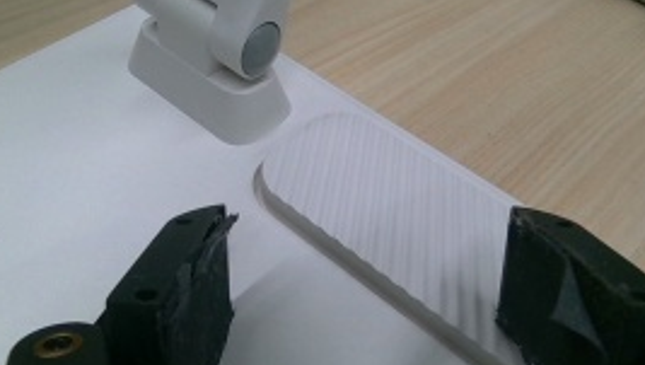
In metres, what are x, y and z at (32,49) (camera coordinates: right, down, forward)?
(-0.097, -0.044, 0.178)

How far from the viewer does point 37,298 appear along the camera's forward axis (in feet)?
0.385

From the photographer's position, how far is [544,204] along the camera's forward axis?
0.156 meters

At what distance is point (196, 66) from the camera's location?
0.144 meters

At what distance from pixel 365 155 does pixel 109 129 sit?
75mm

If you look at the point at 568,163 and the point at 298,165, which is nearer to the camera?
the point at 298,165

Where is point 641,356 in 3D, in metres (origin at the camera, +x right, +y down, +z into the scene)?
(0.041, 0.023, 0.066)

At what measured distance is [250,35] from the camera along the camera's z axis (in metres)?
0.128

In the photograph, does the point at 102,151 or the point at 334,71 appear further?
the point at 334,71

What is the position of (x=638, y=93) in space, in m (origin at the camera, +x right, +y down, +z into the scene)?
(0.119, -0.033, 0.199)

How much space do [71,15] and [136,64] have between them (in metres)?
0.051

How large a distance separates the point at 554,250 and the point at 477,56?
0.135m

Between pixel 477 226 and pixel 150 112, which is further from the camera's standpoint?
pixel 150 112

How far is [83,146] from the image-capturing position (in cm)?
14.9

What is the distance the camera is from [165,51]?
0.149 metres

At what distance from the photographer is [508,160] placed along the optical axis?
6.55 inches

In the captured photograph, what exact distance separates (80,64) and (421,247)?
124 mm

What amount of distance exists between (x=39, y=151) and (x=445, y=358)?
0.398 feet

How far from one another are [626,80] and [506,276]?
14.4 centimetres

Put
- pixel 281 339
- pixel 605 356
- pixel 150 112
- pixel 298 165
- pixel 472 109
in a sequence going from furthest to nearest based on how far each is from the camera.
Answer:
pixel 472 109 > pixel 150 112 > pixel 298 165 > pixel 281 339 > pixel 605 356

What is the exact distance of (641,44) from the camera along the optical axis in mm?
221

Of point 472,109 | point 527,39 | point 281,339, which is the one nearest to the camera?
point 281,339

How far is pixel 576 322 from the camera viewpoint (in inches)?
2.99
